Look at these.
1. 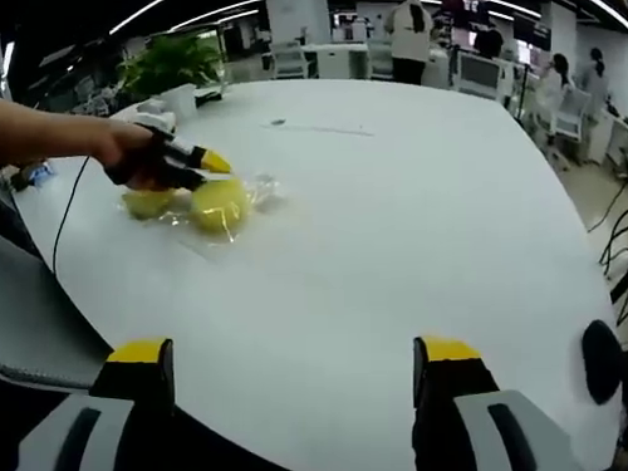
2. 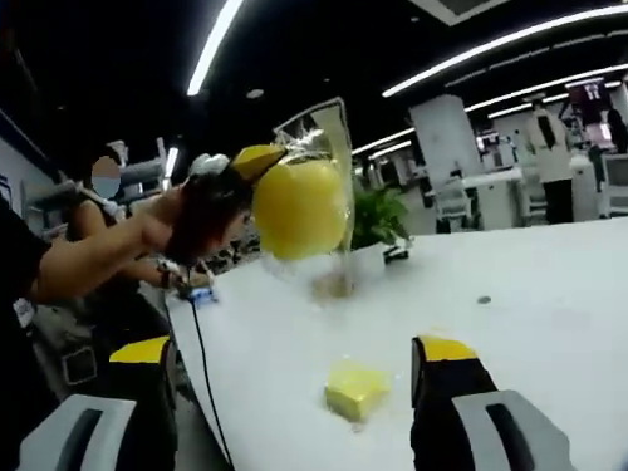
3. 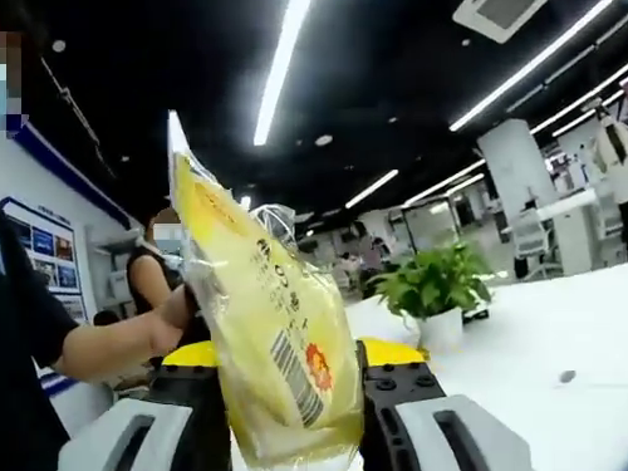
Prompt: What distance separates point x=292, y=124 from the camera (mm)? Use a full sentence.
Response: Point x=292, y=124 appears at a camera distance of 2965 mm.

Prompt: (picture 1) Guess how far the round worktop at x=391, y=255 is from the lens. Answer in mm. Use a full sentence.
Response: The camera sees the round worktop at x=391, y=255 at a depth of 289 mm.

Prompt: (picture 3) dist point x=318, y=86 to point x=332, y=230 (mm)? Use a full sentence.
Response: A straight line from point x=318, y=86 to point x=332, y=230 would be 3307 mm long.

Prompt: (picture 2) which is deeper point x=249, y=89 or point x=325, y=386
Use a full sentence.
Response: In terms of distance to the camera, between point x=249, y=89 and point x=325, y=386 the larger belongs to point x=249, y=89.

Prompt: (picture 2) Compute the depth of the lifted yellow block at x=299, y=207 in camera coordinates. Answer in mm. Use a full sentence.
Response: Along the camera's viewing axis, the lifted yellow block at x=299, y=207 is 182 mm out.

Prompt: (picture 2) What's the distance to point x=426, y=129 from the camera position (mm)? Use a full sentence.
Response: Relative to the camera, point x=426, y=129 sits at a depth of 4803 mm.

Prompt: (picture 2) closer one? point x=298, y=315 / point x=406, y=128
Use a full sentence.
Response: Between point x=298, y=315 and point x=406, y=128, the one closer to the camera is point x=298, y=315.

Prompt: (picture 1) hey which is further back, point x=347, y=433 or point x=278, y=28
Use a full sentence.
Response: Of point x=347, y=433 and point x=278, y=28, the one with the larger depth is point x=278, y=28.

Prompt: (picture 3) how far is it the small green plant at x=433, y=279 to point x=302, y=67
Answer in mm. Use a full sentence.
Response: Going straight from the small green plant at x=433, y=279 to point x=302, y=67 covers 2324 mm.

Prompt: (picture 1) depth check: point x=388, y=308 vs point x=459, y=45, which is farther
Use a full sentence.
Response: Ranking point x=388, y=308 and point x=459, y=45 by depth, the farther comes out as point x=459, y=45.

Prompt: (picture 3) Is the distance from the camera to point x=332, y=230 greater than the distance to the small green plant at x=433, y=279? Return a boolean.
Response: true

